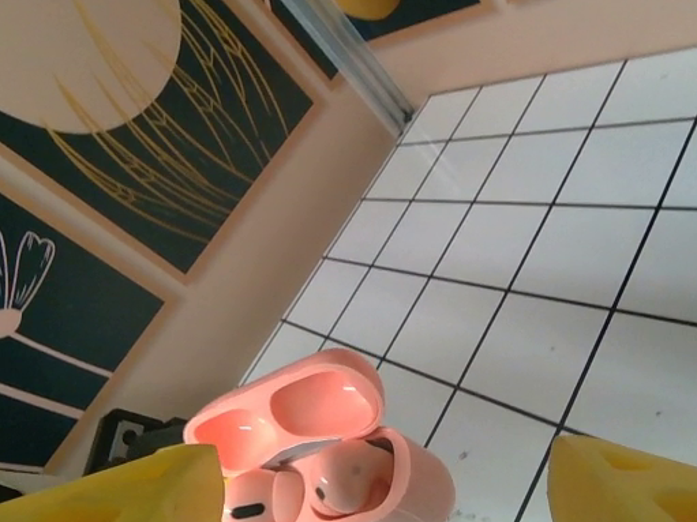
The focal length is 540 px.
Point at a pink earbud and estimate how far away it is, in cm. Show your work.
Pixel: (351, 472)
Edges: (308, 478), (392, 478)
Apparent span = 392 - 308 = 84 px
Real span ≈ 1.9 cm
Distance from the camera = focal length × real span / apparent span = 540 × 1.9 / 84 = 12.2 cm
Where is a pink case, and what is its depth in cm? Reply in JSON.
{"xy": [323, 397], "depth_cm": 13.0}
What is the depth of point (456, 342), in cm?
49.2
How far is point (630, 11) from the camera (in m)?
0.530
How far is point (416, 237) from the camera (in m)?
0.623
